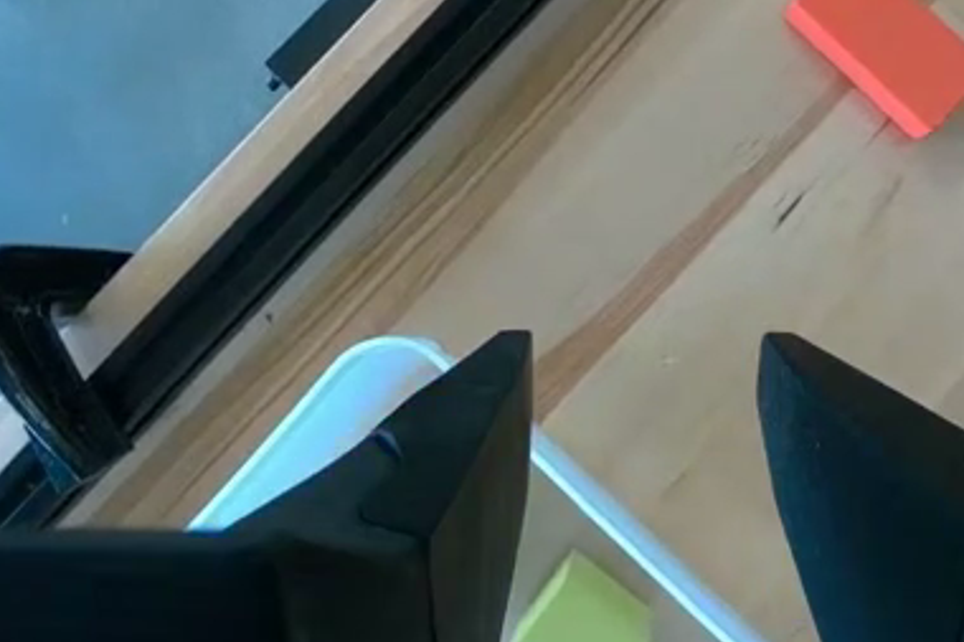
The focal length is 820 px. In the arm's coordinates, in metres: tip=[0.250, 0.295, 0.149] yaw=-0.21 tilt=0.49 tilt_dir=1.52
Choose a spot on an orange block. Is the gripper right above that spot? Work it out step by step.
Orange block: pixel (858, 16)
Going straight down, the gripper lands at: (658, 355)
Gap right in the image ≈ 0.065 m
Gap up in the image ≈ 0.107 m
Image right, in the arm's axes = (cos(yaw), sin(yaw)) = (cos(-0.21), sin(-0.21)) = (0.978, -0.208)
Image up, in the arm's axes = (-sin(yaw), cos(yaw)) = (0.208, 0.978)
Move = gap right * image right + gap up * image up = 0.065 * (0.978, -0.208) + 0.107 * (0.208, 0.978) = (0.086, 0.091) m
Target = tip + move = (0.250, 0.295) + (0.086, 0.091) = (0.336, 0.386) m
Distance to move = sqrt(0.086^2 + 0.091^2) = 0.125 m
Lined up (within 0.02 m)? 0.125 >= 0.02, so no
